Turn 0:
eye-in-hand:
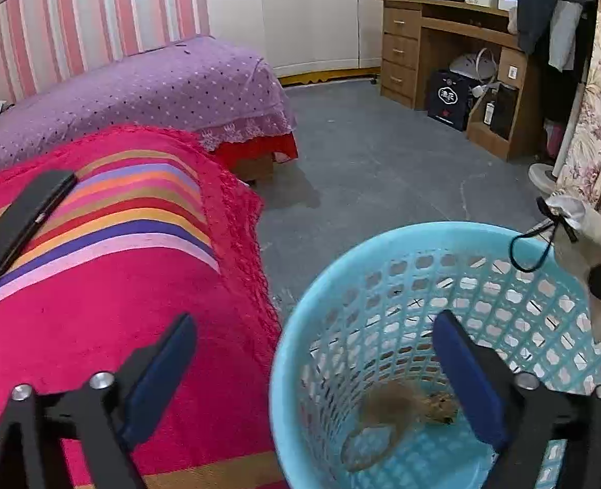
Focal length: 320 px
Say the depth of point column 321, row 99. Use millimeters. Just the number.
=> 1988
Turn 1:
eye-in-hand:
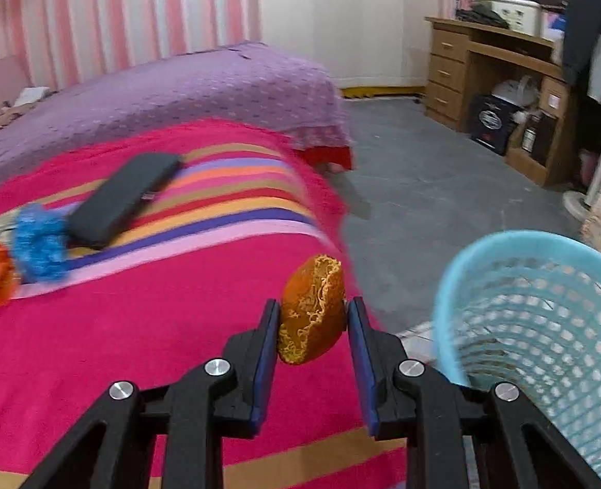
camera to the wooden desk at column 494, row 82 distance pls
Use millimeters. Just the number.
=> 1558
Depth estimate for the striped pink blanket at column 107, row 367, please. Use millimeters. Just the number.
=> 161
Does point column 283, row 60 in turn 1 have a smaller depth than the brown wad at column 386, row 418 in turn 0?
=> nope
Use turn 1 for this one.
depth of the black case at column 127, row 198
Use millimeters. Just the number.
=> 280
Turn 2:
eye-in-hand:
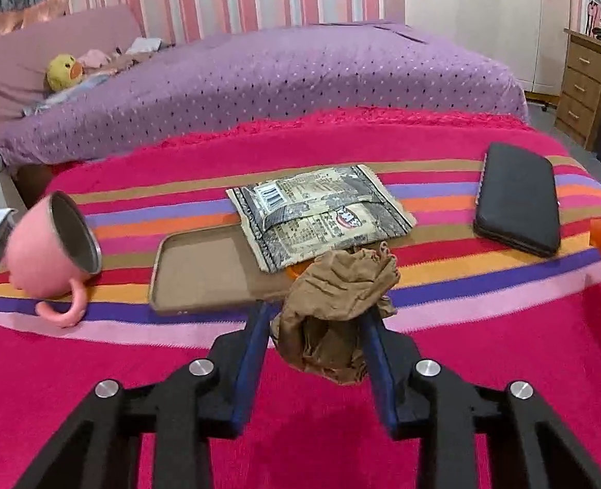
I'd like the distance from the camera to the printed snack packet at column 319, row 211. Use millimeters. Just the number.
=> 230
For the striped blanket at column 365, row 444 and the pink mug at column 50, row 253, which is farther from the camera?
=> pink mug
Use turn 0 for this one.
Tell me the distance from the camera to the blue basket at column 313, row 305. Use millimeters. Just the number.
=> 180
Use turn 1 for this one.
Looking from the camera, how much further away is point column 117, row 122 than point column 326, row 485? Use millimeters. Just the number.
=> 702
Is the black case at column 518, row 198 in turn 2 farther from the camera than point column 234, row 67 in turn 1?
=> nope
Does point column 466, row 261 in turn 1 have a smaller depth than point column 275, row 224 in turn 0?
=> yep
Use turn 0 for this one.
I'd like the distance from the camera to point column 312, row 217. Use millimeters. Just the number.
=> 1042
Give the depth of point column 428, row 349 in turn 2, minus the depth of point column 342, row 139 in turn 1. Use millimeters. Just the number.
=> -856
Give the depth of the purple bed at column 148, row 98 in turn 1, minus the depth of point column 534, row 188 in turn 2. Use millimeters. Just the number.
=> 622
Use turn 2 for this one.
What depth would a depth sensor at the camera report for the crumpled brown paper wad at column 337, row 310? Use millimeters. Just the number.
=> 101
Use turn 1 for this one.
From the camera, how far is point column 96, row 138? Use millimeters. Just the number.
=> 814
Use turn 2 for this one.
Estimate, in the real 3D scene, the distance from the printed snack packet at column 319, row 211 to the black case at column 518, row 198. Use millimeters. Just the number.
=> 173
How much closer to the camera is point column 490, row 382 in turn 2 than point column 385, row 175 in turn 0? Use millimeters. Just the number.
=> 1080
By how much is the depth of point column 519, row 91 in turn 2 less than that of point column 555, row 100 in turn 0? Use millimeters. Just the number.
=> 264
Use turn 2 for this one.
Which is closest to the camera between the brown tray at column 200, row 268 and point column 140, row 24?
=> brown tray at column 200, row 268
